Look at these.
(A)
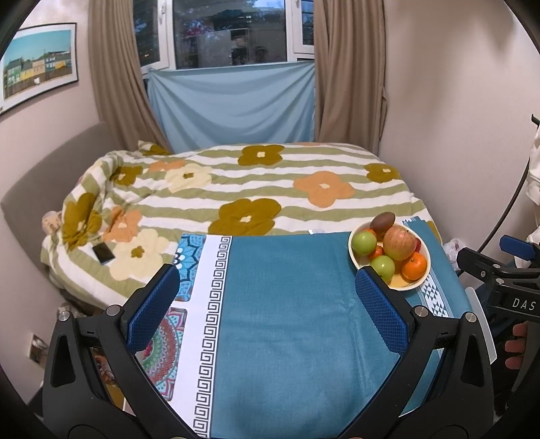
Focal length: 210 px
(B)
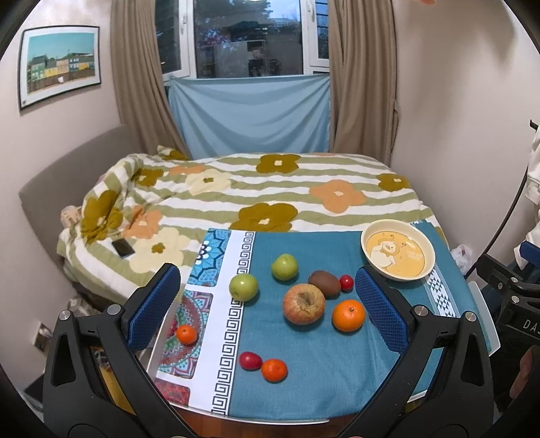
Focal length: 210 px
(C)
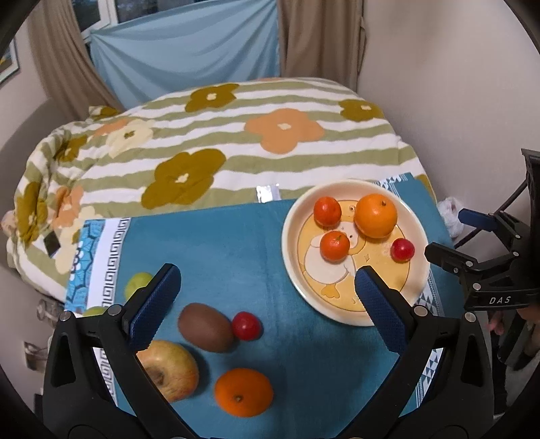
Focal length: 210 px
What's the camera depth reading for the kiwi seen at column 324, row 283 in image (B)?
The kiwi seen at column 324, row 283 in image (B) lies at roughly 35.1 centimetres from the camera.
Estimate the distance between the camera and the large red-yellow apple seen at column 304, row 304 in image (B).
Seen from the camera, the large red-yellow apple seen at column 304, row 304 in image (B) lies at a depth of 29.4 centimetres.
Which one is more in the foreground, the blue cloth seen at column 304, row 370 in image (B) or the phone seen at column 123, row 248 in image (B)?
Of the blue cloth seen at column 304, row 370 in image (B) and the phone seen at column 123, row 248 in image (B), nearest the camera position is the blue cloth.
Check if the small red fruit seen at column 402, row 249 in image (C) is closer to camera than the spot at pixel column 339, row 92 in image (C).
Yes.
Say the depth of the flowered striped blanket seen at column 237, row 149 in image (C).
The photo places the flowered striped blanket seen at column 237, row 149 in image (C) at a depth of 66.5 centimetres.
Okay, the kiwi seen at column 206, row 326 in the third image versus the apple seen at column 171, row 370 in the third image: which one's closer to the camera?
Of the kiwi seen at column 206, row 326 in the third image and the apple seen at column 171, row 370 in the third image, the shallower in depth is the apple.
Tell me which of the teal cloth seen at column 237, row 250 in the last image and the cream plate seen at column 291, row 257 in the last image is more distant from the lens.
Between the teal cloth seen at column 237, row 250 in the last image and the cream plate seen at column 291, row 257 in the last image, the more distant from the lens is the teal cloth.
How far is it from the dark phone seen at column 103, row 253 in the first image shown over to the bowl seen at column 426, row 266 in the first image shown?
The distance separating the dark phone seen at column 103, row 253 in the first image shown and the bowl seen at column 426, row 266 in the first image shown is roughly 104.9 centimetres.
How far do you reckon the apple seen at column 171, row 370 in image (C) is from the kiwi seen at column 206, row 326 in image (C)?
The actual distance between the apple seen at column 171, row 370 in image (C) and the kiwi seen at column 206, row 326 in image (C) is close to 6.1 centimetres.
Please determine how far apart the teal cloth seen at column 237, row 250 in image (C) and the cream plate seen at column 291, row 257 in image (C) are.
The vector from the teal cloth seen at column 237, row 250 in image (C) to the cream plate seen at column 291, row 257 in image (C) has a length of 7.8 centimetres.
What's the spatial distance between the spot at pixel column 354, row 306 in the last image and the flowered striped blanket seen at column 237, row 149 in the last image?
Between the spot at pixel column 354, row 306 in the last image and the flowered striped blanket seen at column 237, row 149 in the last image, the distance is 59.0 centimetres.
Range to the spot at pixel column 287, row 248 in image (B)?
By my estimate, the spot at pixel column 287, row 248 in image (B) is 47.8 centimetres from the camera.
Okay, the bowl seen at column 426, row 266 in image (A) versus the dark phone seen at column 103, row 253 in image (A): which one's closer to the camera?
Between the bowl seen at column 426, row 266 in image (A) and the dark phone seen at column 103, row 253 in image (A), the one more in the foreground is the bowl.
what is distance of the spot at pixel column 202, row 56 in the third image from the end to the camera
The spot at pixel column 202, row 56 in the third image from the end lies at roughly 118.8 centimetres from the camera.
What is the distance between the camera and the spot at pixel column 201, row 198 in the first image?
The spot at pixel column 201, row 198 in the first image is at a depth of 92.5 centimetres.
